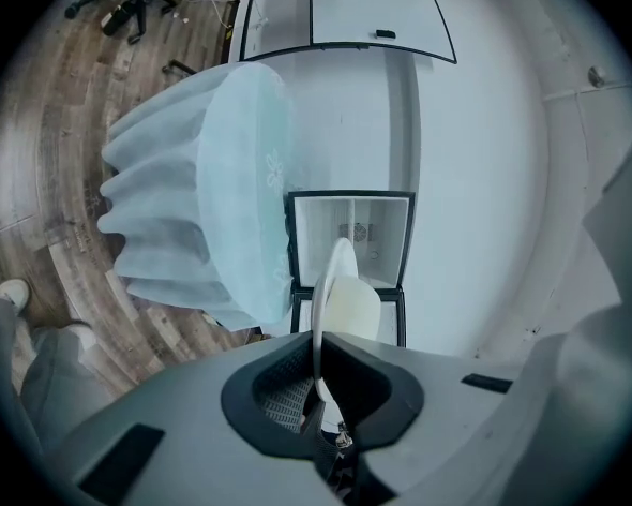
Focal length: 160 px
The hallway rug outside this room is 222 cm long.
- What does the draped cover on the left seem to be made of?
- Fabric
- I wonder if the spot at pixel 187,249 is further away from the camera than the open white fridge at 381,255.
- No
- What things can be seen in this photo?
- Cloth-covered round table, open white box, pale disc, gripper, wood-look floor, person's legs
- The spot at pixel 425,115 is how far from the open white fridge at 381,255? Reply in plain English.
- The open white fridge at 381,255 and the spot at pixel 425,115 sit about 37.4 inches from each other.
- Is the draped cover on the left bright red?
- No, the draped cover is pale blue.
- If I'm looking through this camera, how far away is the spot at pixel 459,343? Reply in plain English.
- The spot at pixel 459,343 appears at a camera distance of 56.3 inches.
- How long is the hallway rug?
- 222 cm
